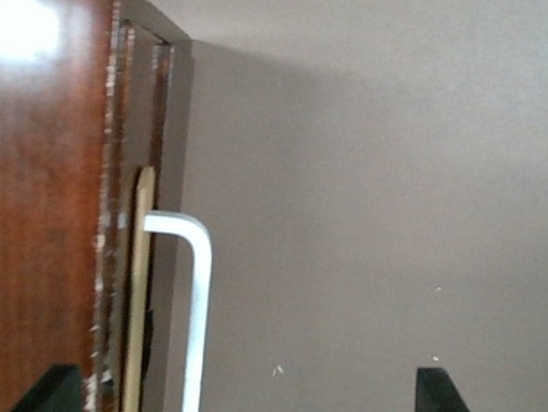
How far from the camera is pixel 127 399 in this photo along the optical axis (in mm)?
258

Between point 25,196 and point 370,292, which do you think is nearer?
point 25,196

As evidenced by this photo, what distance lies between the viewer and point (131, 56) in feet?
0.665

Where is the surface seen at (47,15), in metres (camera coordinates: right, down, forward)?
(-0.074, -0.063, 0.185)

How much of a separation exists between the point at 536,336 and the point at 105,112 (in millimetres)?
379

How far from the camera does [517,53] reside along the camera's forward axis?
0.398 m

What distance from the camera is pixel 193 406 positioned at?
27.6cm

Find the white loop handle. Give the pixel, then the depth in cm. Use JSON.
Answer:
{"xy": [194, 368], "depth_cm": 27.2}

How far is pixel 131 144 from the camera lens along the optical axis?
218 millimetres

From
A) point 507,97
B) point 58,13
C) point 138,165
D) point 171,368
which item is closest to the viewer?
point 58,13

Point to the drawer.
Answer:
[144,337]

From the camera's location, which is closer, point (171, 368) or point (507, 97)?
point (507, 97)

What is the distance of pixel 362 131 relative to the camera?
40.6 centimetres

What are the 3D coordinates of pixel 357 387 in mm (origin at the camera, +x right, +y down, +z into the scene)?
(64, 139, 441)

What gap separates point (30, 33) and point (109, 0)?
0.028 m

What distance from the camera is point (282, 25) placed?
391 mm

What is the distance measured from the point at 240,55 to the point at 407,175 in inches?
5.82

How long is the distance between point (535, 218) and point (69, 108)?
1.151 ft

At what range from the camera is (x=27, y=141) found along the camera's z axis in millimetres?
193
